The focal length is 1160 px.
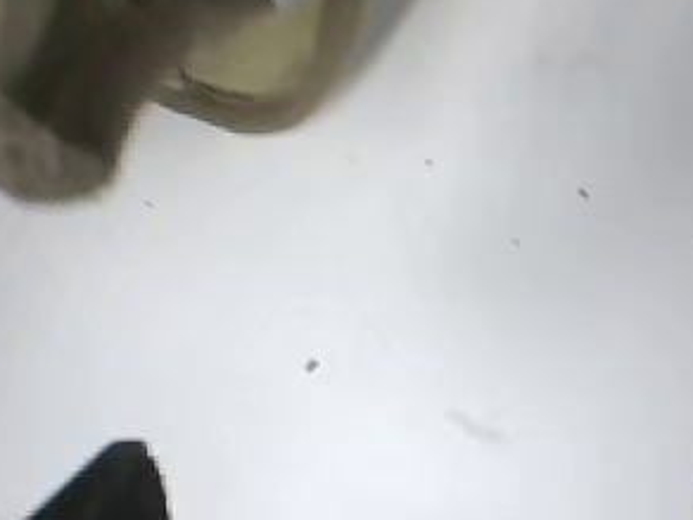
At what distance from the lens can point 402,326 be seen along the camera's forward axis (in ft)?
0.987

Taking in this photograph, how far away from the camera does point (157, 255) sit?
0.314 metres

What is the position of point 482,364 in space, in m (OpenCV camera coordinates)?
(0.035, 0.027, 0.297)

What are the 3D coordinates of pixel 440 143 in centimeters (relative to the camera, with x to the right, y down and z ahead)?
(2.4, -2.9, 29.2)

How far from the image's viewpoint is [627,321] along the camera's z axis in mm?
287

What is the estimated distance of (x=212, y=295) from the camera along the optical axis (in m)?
0.312

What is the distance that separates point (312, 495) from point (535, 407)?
65 mm

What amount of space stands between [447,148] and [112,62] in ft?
0.539

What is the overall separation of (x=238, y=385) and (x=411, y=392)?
0.154ft

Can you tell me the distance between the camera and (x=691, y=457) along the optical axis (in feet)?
0.946

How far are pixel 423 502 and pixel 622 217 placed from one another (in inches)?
3.61

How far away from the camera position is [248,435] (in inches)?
12.41

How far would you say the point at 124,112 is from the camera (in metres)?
0.137

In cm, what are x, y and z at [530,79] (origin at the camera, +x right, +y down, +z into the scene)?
(4.5, -4.4, 28.5)

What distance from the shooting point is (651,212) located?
0.927ft

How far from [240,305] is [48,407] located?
6.3cm

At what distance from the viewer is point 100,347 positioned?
0.322m
